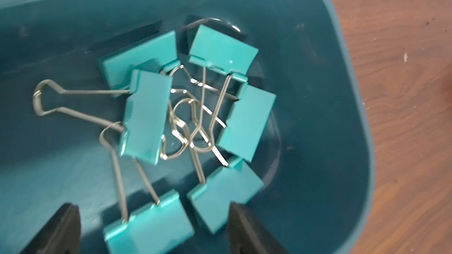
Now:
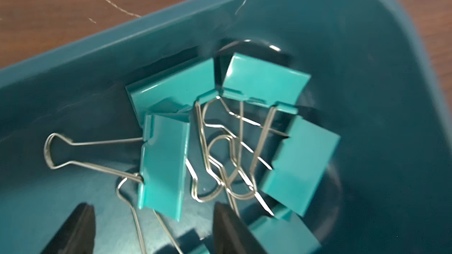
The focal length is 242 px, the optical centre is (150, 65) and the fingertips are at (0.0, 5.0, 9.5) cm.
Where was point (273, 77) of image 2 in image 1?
[230, 48]
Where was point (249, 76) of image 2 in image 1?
[211, 46]
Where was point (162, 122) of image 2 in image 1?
[147, 76]
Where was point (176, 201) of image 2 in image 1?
[155, 148]
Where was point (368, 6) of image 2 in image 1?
out of view
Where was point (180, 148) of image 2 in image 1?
[163, 99]
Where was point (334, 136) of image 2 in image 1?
[272, 95]
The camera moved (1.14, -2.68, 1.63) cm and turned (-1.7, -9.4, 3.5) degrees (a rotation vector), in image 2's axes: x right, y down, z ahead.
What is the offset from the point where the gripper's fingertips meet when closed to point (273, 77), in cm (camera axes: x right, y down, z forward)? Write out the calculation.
Same point in image 1: (230, 48)
Lens distortion: small
Without the rotation = (230, 48) rotated by (1.7, 9.4, -3.5) degrees = (276, 33)
Parallax in y = 33 − 77 = -44 px
Pixels from centre = 33 − 65 = -32 px
Depth = (focal length × move down − pixels from centre × move ahead) ÷ parallax = (242 × (-2.68) − (-32) × 1.63) ÷ (-44) = (-648.56 − (-52.16)) ÷ (-44) = -596.4 ÷ (-44) = 13.6 cm
Right of the camera = (x − centre x) × depth ÷ focal length = (273 − 150) × 13.6 ÷ 242 = 6.9 cm
Down from the camera = (y − centre y) × depth ÷ focal length = (77 − 65) × 13.6 ÷ 242 = 0.7 cm
From the fingertips = (right, down, depth) − fingertips = (6.9, 0.7, 13.6) − (0.0, 5.0, 9.5) = (6.9, -4.3, 4.1) cm
Between the fingers? no
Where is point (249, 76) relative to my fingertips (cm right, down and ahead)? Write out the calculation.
Same point in image 1: (211, 46)
Lens distortion: small
Without the rotation = (211, 46) rotated by (1.7, 9.4, -3.5) degrees = (254, 32)
Parallax in y = 32 − 76 = -44 px
Pixels from centre = 32 − 65 = -33 px
Depth = (focal length × move down − pixels from centre × move ahead) ÷ parallax = (242 × (-2.68) − (-33) × 1.63) ÷ (-44) = (-648.56 − (-53.79)) ÷ (-44) = -594.77 ÷ (-44) = 13.5 cm
Right of the camera = (x − centre x) × depth ÷ focal length = (249 − 150) × 13.5 ÷ 242 = 5.5 cm
Down from the camera = (y − centre y) × depth ÷ focal length = (76 − 65) × 13.5 ÷ 242 = 0.6 cm
From the fingertips = (right, down, depth) − fingertips = (5.5, 0.6, 13.5) − (0.0, 5.0, 9.5) = (5.5, -4.4, 4.0) cm
Between the fingers? no
